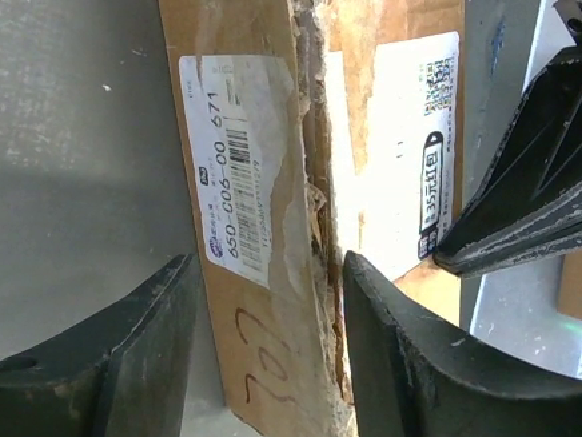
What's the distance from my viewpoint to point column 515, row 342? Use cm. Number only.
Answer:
47.1
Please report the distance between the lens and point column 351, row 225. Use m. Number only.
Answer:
0.147
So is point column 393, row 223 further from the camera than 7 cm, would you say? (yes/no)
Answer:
Yes
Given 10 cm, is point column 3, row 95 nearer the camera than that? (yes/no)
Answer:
No
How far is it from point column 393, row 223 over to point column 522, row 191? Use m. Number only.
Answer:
0.048
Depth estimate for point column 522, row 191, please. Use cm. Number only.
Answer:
17.5
